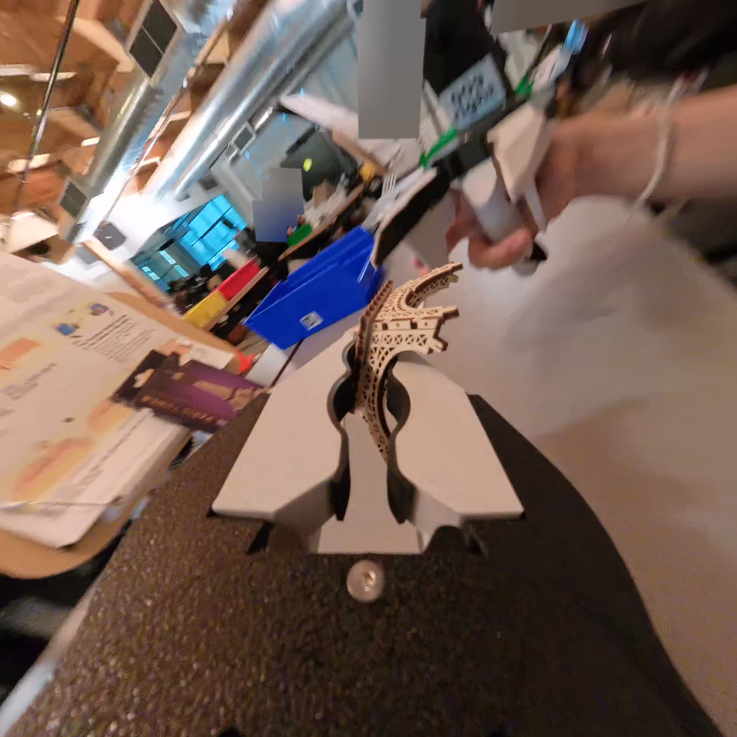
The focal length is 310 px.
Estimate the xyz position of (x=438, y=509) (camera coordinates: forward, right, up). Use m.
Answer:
(0.066, 0.015, -0.030)

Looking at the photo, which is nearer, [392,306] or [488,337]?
[392,306]

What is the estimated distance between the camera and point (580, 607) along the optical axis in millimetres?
50

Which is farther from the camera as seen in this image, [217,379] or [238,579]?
[217,379]

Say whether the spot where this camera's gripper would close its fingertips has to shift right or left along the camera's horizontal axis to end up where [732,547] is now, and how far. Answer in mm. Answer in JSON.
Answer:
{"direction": "right", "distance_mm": 156}

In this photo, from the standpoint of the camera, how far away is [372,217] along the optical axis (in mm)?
1398

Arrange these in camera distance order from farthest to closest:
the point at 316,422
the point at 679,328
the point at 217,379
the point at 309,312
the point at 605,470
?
the point at 309,312 > the point at 217,379 > the point at 679,328 > the point at 605,470 > the point at 316,422

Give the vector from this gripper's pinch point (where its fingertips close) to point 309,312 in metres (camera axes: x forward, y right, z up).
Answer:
(0.487, -0.123, 0.102)

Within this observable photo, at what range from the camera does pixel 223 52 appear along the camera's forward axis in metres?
4.692

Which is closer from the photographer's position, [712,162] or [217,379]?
[712,162]

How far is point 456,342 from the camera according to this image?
355mm

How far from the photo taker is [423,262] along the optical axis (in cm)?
22.1

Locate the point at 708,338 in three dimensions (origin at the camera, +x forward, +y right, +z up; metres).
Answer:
(0.199, 0.218, 0.019)

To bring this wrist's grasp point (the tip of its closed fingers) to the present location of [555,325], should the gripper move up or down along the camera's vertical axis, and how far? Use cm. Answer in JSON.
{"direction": "up", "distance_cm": 2.5}

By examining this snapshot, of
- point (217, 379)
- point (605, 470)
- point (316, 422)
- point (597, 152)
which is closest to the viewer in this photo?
point (316, 422)

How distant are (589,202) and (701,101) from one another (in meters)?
0.182

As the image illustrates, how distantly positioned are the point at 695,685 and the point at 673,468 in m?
0.090

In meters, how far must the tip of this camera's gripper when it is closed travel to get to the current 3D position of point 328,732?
0.130

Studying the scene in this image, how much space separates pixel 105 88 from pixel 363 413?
608.9 centimetres

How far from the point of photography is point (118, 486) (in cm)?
33.4

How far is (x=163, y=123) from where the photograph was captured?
189.38 inches

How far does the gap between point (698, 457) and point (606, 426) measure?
42mm

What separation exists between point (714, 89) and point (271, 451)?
1224 mm

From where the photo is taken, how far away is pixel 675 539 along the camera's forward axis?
14.5 centimetres

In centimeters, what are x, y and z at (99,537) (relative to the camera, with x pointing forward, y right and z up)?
(31.5, -27.4, -17.2)

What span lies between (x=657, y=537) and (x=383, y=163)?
4.039ft

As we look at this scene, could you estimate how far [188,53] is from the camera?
299.9 cm
